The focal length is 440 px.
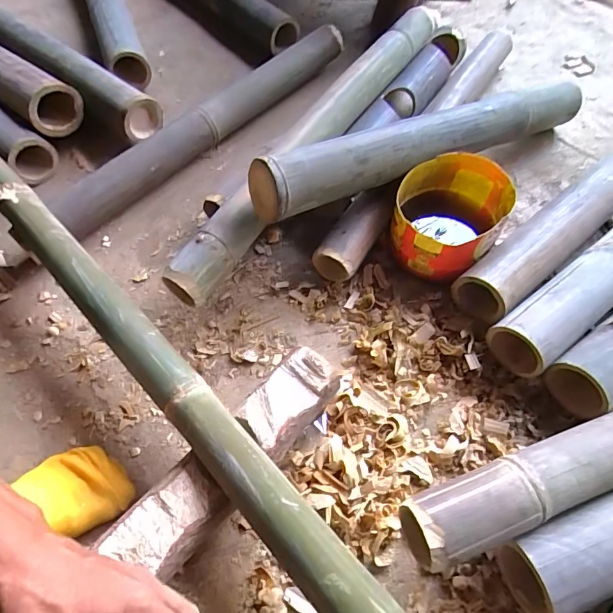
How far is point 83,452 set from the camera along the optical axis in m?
0.471

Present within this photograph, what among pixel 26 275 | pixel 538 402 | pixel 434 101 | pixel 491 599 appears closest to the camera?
pixel 491 599

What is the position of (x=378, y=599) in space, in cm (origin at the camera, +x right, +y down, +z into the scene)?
(5.7, 23.2, 34.4)

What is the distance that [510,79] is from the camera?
0.762 meters

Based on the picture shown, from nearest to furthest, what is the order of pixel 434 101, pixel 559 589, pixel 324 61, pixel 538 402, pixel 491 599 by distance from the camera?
pixel 559 589 < pixel 491 599 < pixel 538 402 < pixel 434 101 < pixel 324 61

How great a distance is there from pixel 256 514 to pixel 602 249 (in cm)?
50.1

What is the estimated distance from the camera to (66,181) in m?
0.681

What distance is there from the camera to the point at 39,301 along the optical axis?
58.4 centimetres

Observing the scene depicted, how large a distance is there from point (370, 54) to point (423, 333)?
0.411 metres

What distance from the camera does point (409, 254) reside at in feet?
1.846

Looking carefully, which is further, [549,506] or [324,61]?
[324,61]

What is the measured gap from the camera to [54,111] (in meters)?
0.684

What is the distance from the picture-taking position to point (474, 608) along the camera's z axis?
415 millimetres

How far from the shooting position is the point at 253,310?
1.887 ft

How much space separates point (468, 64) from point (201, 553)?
79.3 centimetres

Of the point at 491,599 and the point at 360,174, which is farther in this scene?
the point at 360,174

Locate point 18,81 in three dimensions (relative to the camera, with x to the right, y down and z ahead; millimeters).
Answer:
(-439, -344, 665)

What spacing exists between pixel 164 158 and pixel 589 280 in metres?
0.595

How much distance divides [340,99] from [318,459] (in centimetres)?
46.7

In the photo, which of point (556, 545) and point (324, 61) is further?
point (324, 61)

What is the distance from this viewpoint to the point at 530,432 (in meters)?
0.490

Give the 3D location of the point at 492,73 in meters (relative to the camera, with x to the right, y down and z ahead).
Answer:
(0.312, -0.390, 0.730)

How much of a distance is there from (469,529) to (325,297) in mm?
317
